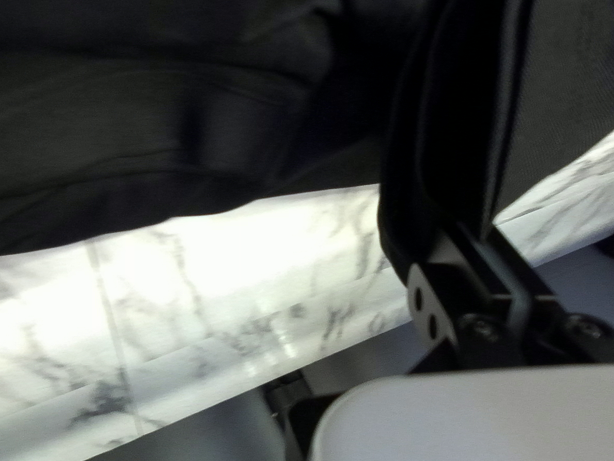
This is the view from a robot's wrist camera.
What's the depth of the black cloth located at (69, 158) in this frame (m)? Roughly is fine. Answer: Roughly 0.17m from the viewpoint.
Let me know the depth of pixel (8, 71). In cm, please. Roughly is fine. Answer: I'd say 13cm.
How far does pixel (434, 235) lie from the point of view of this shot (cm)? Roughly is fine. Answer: 16cm.
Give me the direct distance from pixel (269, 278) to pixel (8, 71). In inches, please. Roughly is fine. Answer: I'd say 9in.
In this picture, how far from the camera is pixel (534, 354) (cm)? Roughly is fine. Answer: Maybe 12cm.
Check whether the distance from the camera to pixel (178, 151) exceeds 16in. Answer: no
